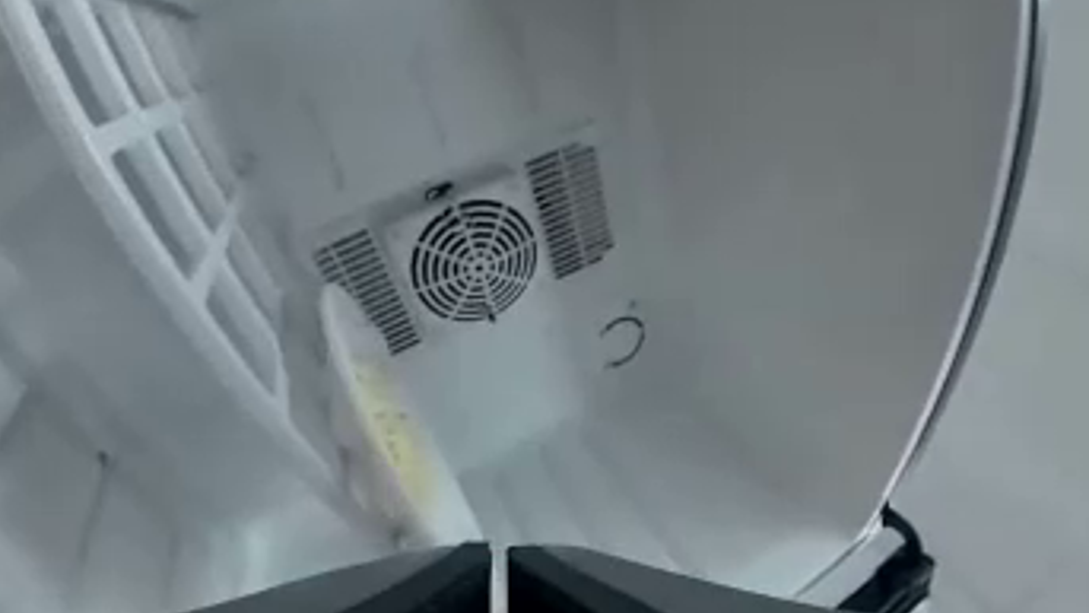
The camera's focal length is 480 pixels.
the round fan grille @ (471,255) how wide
82 mm.
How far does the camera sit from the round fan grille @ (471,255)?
287 mm.
